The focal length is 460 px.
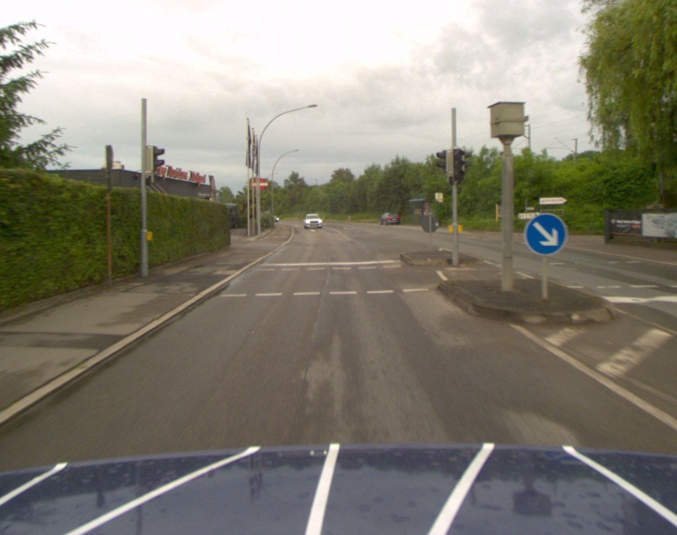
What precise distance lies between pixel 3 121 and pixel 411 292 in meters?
8.70

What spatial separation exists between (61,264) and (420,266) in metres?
8.47

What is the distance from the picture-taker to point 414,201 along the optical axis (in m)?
54.4

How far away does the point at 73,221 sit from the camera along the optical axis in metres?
8.13

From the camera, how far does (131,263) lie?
34.7ft

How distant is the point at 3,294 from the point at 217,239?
1175cm

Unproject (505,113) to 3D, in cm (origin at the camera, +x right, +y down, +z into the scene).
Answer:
(259, -240, 687)

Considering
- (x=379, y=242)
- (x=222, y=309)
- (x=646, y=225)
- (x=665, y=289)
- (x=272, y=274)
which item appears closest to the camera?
(x=222, y=309)

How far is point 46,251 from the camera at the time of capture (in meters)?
7.32

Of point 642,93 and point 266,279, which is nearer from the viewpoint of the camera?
point 266,279

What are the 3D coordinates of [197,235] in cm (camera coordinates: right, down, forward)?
(-483, -115, 1557)

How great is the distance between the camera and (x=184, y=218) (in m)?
14.1

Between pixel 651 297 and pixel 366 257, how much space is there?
968 centimetres

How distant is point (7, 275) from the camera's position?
6.51 meters

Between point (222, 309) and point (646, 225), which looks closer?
point (222, 309)

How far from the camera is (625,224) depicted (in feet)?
57.2

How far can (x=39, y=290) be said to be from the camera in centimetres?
731

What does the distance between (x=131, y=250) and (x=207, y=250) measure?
6282 millimetres

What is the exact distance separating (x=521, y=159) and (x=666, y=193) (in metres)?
13.7

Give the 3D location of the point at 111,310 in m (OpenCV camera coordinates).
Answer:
(-3.86, 0.70, 7.83)

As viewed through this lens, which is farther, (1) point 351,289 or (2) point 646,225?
(2) point 646,225

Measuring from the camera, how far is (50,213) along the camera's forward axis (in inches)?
291

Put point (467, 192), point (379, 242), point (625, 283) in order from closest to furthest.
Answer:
point (625, 283) → point (379, 242) → point (467, 192)
